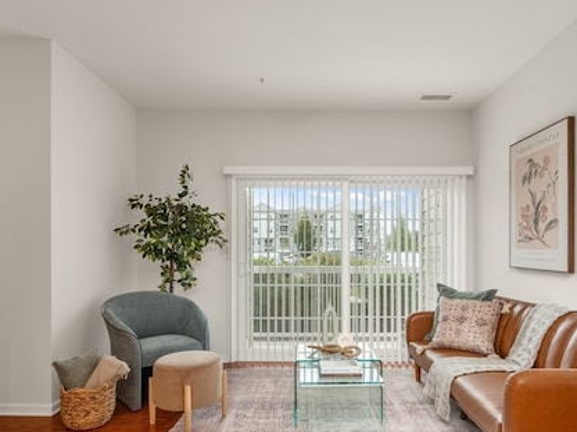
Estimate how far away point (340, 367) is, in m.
3.064
